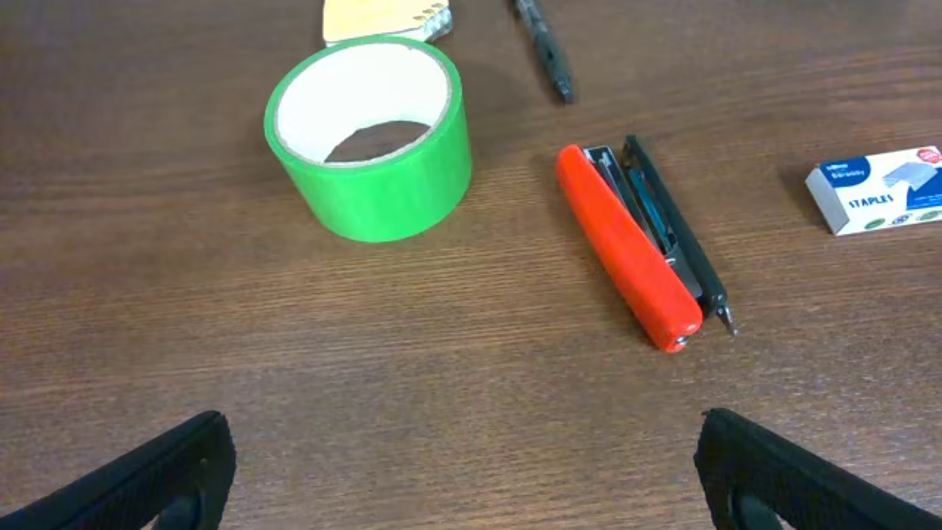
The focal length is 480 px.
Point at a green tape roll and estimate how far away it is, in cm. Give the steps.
Position in the image: (380, 80)
Edge pixels: (354, 40), (381, 240)
Span in the image = √((381 − 354)² + (240 − 40)²) = 202 px
Physical span ≈ 9.7 cm
Depth = focal length × physical span ÷ span in the image = 480 × 9.7 ÷ 202 = 23.0 cm
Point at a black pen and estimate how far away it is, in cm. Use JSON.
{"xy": [548, 50], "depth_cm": 28.1}
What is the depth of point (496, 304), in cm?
21.1
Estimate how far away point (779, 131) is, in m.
0.243
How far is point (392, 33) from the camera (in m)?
0.288
